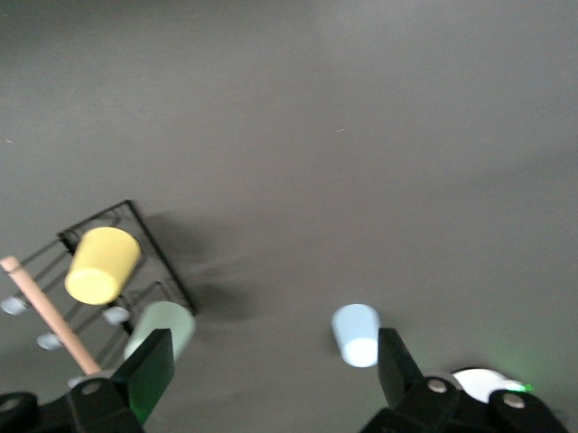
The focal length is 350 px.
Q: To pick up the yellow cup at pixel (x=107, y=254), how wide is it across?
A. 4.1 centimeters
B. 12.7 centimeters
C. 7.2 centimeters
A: C.
